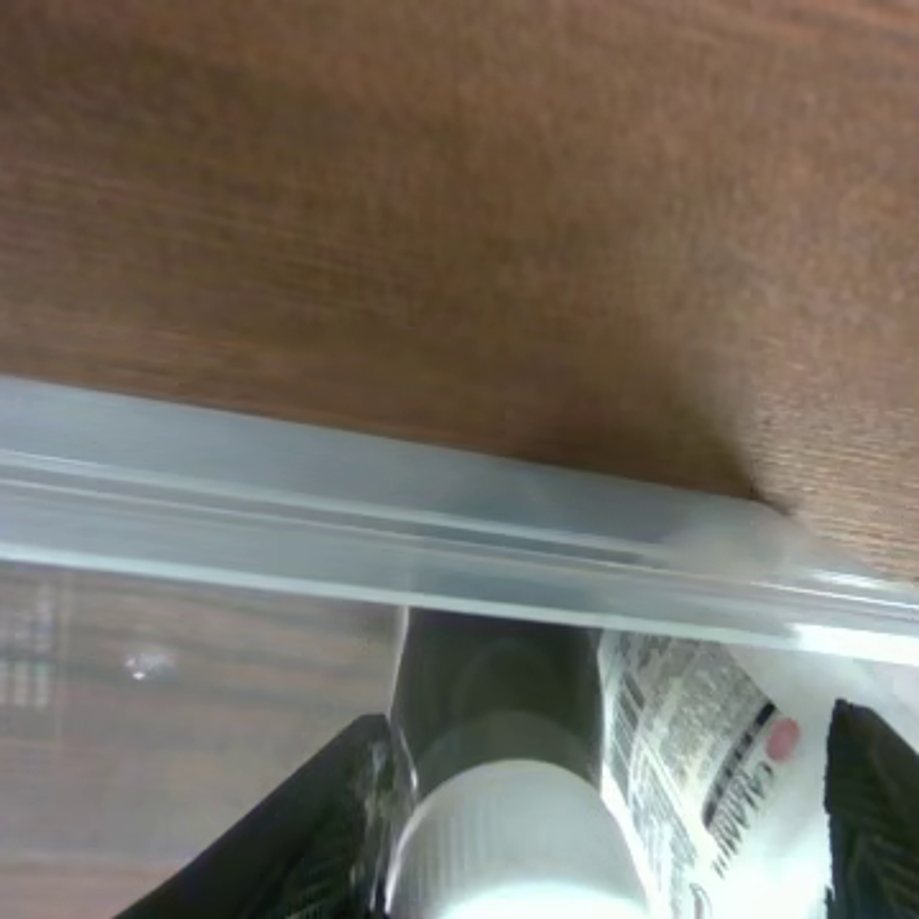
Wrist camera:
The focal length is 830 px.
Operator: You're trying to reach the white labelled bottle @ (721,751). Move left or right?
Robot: right
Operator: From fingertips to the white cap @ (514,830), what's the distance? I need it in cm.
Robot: 1.0 centimeters
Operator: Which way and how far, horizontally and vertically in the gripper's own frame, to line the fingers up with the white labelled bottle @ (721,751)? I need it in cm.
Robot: 2.3 centimeters to the right, then 2.8 centimeters down
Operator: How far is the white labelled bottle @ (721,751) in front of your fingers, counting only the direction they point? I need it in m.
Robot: 0.031 meters
